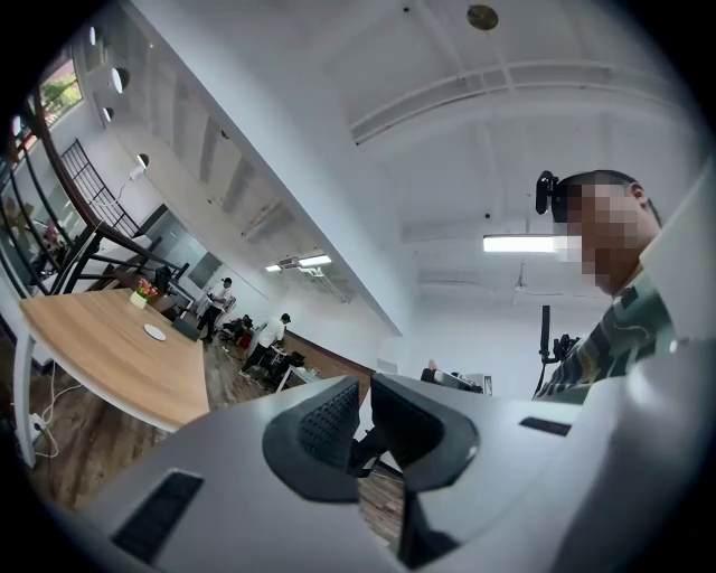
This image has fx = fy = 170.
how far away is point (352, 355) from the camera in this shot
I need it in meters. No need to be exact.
Close to 3.49 meters.
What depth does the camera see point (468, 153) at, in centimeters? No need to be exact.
Close to 137 centimeters.
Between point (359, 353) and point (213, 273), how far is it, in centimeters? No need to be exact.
I'd say 735 centimeters.
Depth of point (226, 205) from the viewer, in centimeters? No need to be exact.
It's about 460 centimeters away.
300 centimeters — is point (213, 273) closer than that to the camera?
nope
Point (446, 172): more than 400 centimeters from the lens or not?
nope
